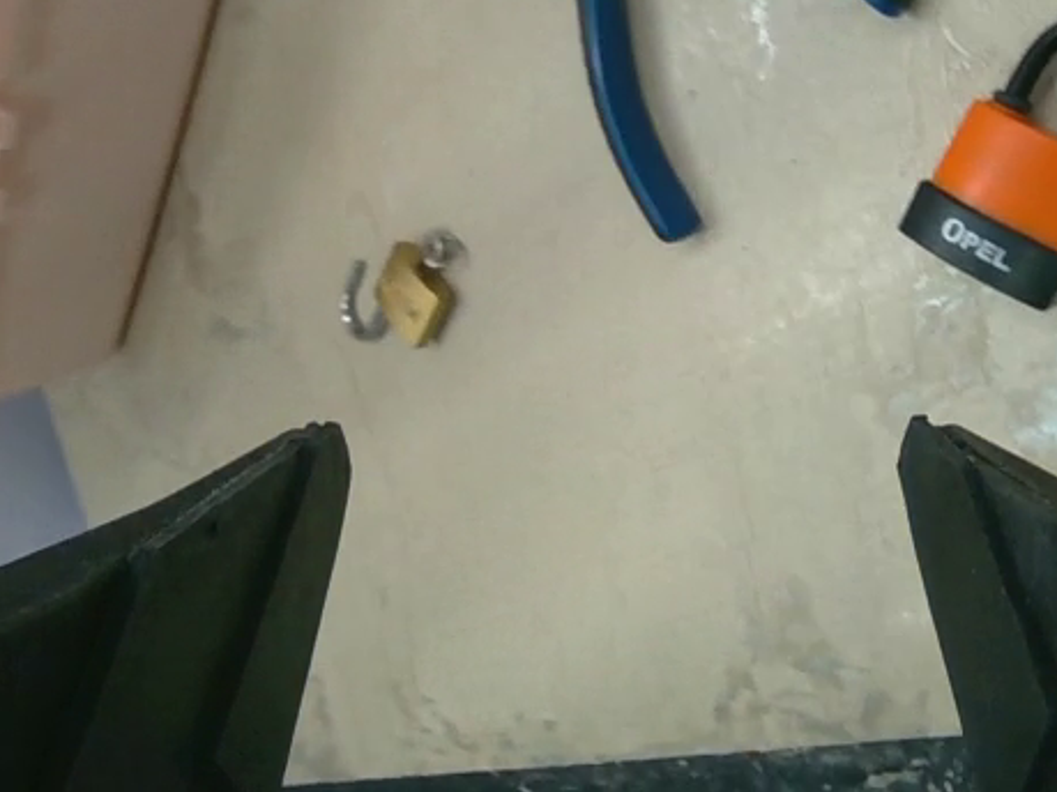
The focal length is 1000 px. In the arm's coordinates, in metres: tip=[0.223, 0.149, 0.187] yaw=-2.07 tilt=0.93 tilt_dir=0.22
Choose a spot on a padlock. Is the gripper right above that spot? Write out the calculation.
Padlock: at (1005, 215)
Going straight down, the gripper lands at: (1012, 294)
Gap right in the picture: about -0.003 m
Gap up in the picture: about 0.020 m
Picture right, in the arm's axes = (cos(yaw), sin(yaw)) = (cos(-2.07), sin(-2.07)) = (-0.479, -0.878)
Picture up, in the arm's axes = (-sin(yaw), cos(yaw)) = (0.878, -0.479)
Move = gap right * picture right + gap up * picture up = -0.003 * (-0.479, -0.878) + 0.020 * (0.878, -0.479) = (0.019, -0.007) m
New position = tip + move = (0.223, 0.149) + (0.019, -0.007) = (0.242, 0.142) m
Distance to move = sqrt(0.019^2 + (-0.007)^2) = 0.02025 m
Lined up (within 0.02 m)? 0.02025 >= 0.02, so no
